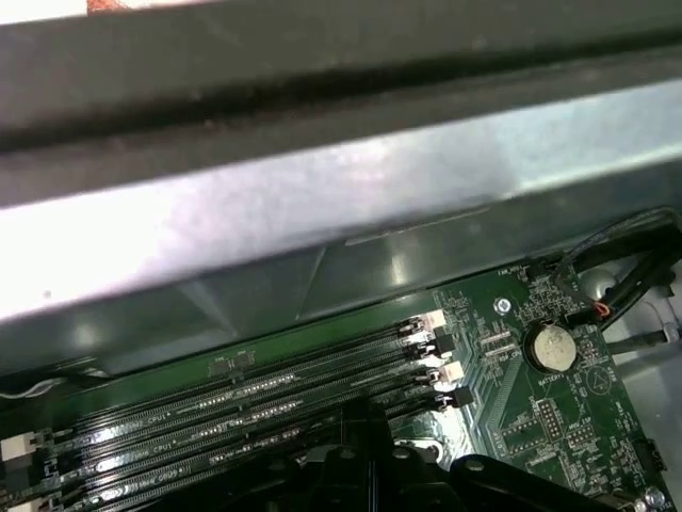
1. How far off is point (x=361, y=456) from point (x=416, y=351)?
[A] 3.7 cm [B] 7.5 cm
B
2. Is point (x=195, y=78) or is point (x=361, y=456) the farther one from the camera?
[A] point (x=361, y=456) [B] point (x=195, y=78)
A
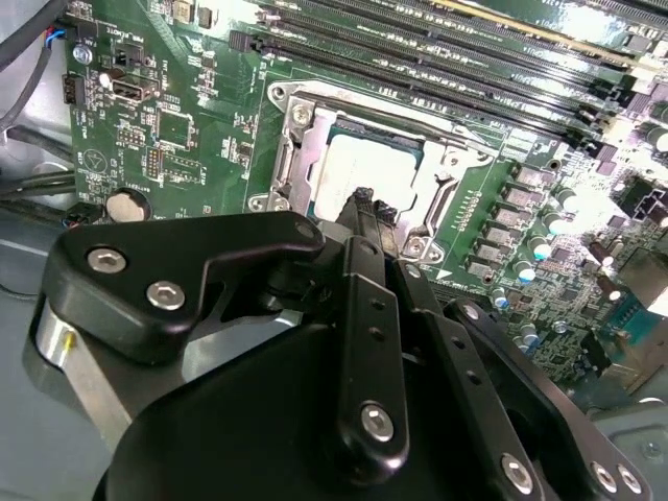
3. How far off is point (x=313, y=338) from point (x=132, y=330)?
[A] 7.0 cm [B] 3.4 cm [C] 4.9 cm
B
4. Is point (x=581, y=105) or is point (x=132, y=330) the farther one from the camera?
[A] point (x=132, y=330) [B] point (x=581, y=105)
B
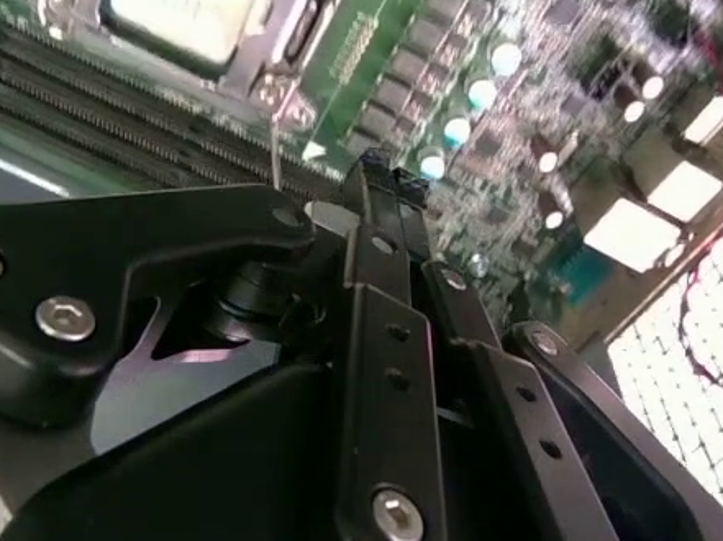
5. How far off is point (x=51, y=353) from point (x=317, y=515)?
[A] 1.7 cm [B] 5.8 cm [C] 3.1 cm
C
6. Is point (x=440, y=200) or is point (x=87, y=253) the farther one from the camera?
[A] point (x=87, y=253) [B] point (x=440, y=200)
B
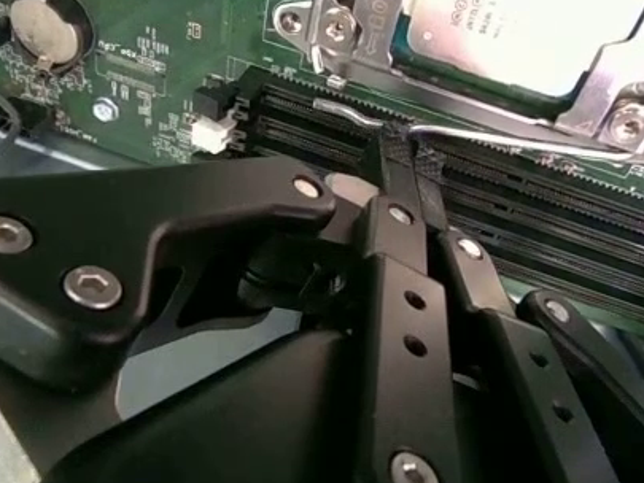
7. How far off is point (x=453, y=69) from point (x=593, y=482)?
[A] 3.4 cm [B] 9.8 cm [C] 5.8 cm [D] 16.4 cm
B
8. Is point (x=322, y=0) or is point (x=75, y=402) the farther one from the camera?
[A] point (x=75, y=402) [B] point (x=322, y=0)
B
